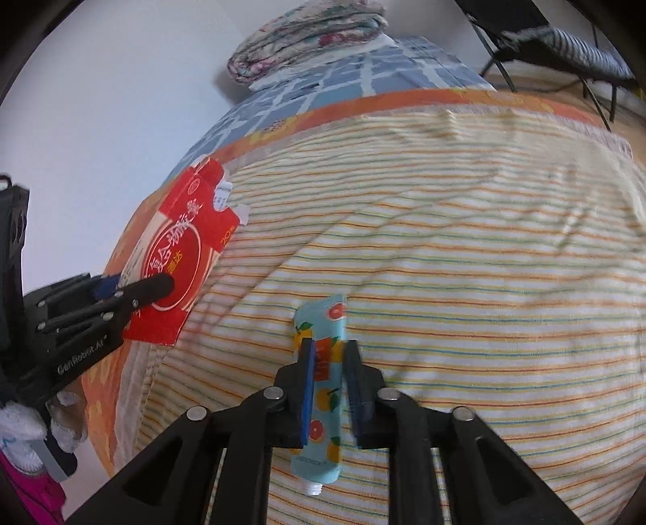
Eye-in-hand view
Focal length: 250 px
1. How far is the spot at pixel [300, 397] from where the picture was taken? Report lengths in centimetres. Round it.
8 centimetres or so.
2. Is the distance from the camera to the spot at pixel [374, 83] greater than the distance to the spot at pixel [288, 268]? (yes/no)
yes
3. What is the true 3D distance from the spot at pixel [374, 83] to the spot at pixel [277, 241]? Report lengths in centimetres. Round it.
Roughly 48 centimetres in a straight line.
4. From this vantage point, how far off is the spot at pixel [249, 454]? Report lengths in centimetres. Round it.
Maybe 5 centimetres.
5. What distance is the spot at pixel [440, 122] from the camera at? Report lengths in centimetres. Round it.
Roughly 19 centimetres from the viewpoint.
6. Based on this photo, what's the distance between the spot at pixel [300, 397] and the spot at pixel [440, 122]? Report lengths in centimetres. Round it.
I get 26 centimetres.
